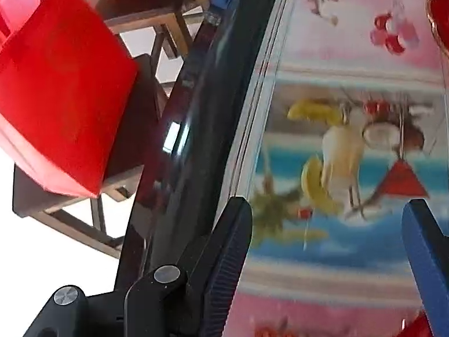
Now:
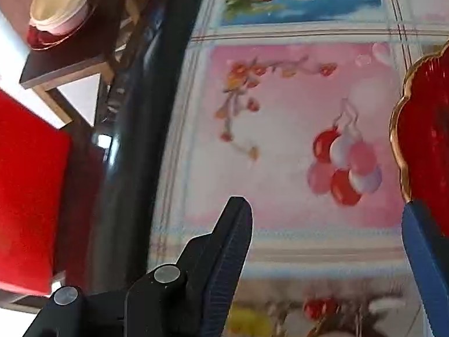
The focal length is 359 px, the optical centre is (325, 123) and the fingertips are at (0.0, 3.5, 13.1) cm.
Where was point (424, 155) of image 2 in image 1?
[447, 33]
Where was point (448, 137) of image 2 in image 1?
out of view
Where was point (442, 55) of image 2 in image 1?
out of view
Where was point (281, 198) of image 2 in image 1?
[351, 44]
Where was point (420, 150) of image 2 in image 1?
[444, 25]
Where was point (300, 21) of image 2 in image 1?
out of view
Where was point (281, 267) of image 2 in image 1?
[349, 81]
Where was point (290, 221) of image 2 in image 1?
[356, 57]
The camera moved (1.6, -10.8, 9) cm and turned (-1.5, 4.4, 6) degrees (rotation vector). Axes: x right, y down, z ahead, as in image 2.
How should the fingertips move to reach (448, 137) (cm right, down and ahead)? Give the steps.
Match in image 1: out of view, so can't triangulate
Depth: about 20.0 cm
Right of the camera: about 7.1 cm
Down from the camera: about 0.9 cm
Offset = (right, down, depth) - fingertips = (7.1, 0.9, 20.0) - (0.0, 3.5, 13.1) = (7.1, -2.6, 6.9) cm
Between the fingers? no
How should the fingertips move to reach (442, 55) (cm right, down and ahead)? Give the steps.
Match in image 1: out of view, so can't triangulate
Depth: about 20.2 cm
Right of the camera: about 6.9 cm
Down from the camera: about -4.0 cm
Offset = (right, down, depth) - fingertips = (6.9, -4.0, 20.2) - (0.0, 3.5, 13.1) = (6.9, -7.5, 7.1) cm
Between the fingers? no
